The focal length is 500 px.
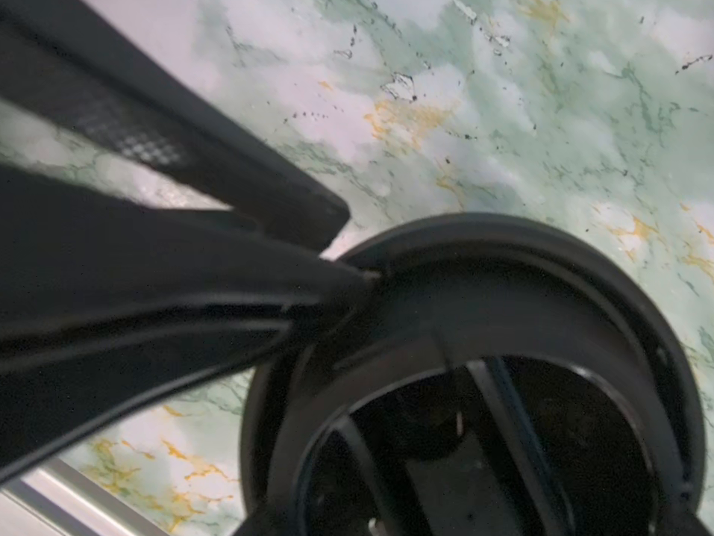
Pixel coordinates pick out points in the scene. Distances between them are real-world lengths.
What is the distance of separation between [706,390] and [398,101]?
0.554ft

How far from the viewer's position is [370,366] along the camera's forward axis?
76 millimetres

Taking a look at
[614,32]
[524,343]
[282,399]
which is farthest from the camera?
[614,32]

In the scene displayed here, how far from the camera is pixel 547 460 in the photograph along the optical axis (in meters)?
0.080

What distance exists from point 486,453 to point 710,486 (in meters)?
0.189

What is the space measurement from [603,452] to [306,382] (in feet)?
0.163

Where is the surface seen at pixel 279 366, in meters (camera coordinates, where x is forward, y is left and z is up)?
(0.099, 0.013, -0.017)

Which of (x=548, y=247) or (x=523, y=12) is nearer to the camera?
(x=548, y=247)

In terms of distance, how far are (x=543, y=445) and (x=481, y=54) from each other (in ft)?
0.466

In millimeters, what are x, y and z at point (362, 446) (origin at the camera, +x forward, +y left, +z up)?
(82, -2, -26)

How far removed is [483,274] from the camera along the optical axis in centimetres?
8.5

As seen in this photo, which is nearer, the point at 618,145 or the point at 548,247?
the point at 548,247

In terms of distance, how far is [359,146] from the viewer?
19.4cm

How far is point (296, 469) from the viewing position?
0.084 metres

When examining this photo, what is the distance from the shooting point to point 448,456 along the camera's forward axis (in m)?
0.080

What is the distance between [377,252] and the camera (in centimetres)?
9.3

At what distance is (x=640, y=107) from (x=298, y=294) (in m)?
0.163

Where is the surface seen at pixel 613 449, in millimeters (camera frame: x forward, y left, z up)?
(78, -42, -28)

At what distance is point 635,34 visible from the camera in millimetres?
165

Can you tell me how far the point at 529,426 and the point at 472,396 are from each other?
0.44 inches

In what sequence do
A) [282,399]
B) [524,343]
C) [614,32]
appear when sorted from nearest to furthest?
[524,343]
[282,399]
[614,32]

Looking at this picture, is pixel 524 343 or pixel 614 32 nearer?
pixel 524 343

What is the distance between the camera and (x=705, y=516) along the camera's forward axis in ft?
0.664
